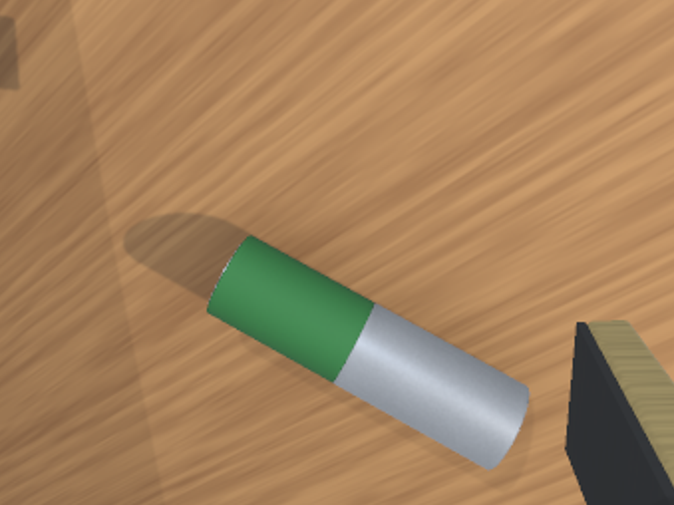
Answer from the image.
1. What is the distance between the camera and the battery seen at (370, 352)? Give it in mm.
166 mm
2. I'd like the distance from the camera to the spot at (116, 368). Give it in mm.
218 mm
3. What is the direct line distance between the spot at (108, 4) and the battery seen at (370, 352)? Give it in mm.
86 mm
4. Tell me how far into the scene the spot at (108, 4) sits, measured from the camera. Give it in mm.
160 mm
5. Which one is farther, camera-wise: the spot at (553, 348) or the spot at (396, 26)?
The spot at (553, 348)
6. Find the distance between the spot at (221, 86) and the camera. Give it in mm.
163 mm
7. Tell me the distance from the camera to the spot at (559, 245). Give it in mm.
159 mm
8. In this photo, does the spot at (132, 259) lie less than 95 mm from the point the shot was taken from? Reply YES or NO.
NO
